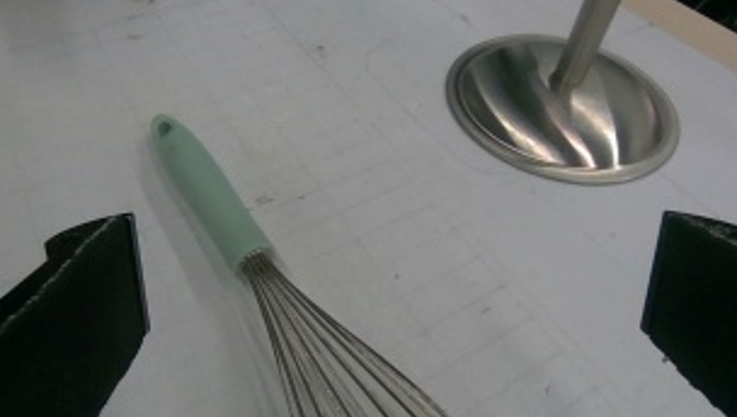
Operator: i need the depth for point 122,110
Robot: About 32.4 centimeters.
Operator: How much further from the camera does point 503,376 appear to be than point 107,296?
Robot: About 15.5 centimeters.
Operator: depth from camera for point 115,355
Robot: About 7.7 centimeters.
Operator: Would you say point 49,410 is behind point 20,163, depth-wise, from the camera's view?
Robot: No.
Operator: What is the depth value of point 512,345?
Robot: About 24.0 centimeters.
